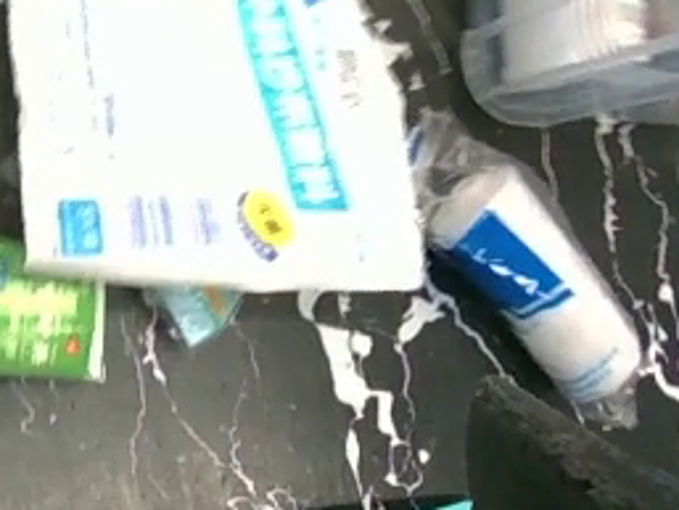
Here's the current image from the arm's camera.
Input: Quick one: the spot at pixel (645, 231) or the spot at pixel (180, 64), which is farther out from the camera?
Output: The spot at pixel (645, 231)
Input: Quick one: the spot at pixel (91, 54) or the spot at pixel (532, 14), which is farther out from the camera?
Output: The spot at pixel (532, 14)
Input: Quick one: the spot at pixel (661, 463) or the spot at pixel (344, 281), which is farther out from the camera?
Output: The spot at pixel (661, 463)
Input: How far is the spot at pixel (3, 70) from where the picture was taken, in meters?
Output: 0.276 metres
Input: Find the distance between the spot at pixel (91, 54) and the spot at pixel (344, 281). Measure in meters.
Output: 0.090 metres
